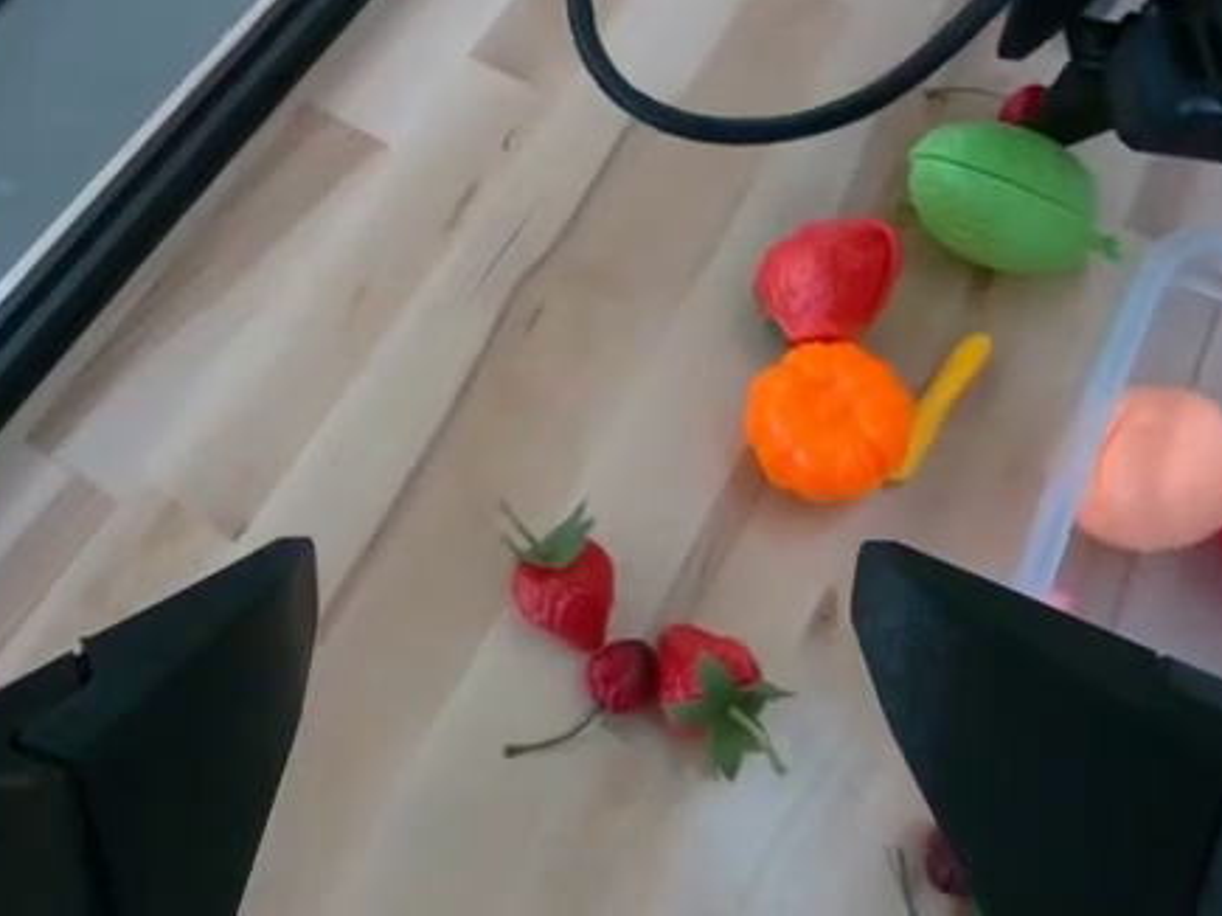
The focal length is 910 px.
1. False or true: from the camera, it is false that the red strawberry seen at (827, 276) is right of the cherry seen at (619, 675)?
false
2. Looking from the camera, should the label 'the cherry seen at (619, 675) is on the right of the red strawberry seen at (827, 276)' be rejected?
yes
